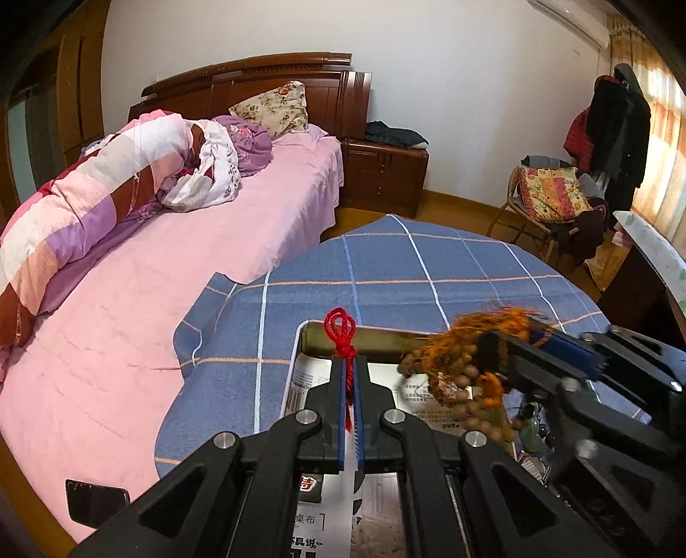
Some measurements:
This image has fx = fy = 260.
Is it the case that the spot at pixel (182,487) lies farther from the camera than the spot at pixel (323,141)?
Nope.
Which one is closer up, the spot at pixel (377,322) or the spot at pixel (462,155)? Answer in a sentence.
Of the spot at pixel (377,322) and the spot at pixel (462,155), the one in front from the camera's view is the spot at pixel (377,322).
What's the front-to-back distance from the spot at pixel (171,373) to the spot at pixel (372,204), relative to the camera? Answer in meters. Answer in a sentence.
The spot at pixel (372,204) sits deeper in the scene than the spot at pixel (171,373), by 1.32 m.
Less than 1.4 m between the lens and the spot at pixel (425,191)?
Nope.
